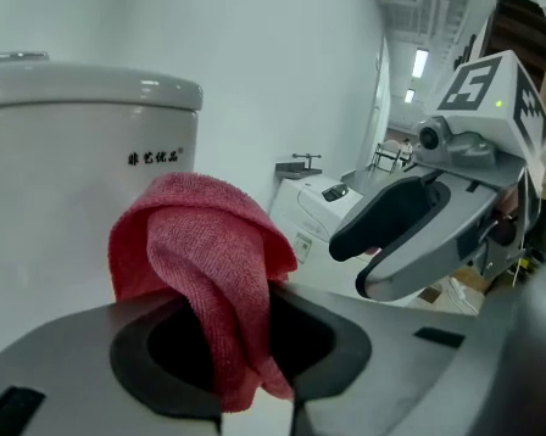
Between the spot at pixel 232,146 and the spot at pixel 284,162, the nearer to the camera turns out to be the spot at pixel 232,146.
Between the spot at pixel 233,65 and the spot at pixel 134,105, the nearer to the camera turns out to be the spot at pixel 134,105.
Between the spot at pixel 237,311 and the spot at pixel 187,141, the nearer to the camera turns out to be the spot at pixel 237,311.
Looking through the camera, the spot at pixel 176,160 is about 0.143 m away.
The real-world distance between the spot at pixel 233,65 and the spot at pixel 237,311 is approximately 0.513 m.
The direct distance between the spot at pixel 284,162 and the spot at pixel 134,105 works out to 0.720 m.
